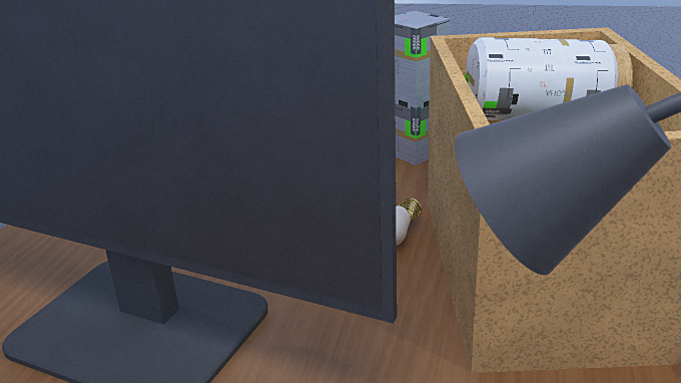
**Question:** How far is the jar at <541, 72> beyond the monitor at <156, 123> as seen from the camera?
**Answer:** 11.4 centimetres.

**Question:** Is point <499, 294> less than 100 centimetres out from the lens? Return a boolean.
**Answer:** True

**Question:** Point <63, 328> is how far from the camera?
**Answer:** 67.1 centimetres.

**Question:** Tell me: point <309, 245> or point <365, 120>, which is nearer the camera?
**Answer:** Point <365, 120>.

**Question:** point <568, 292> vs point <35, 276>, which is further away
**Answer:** Point <35, 276>.

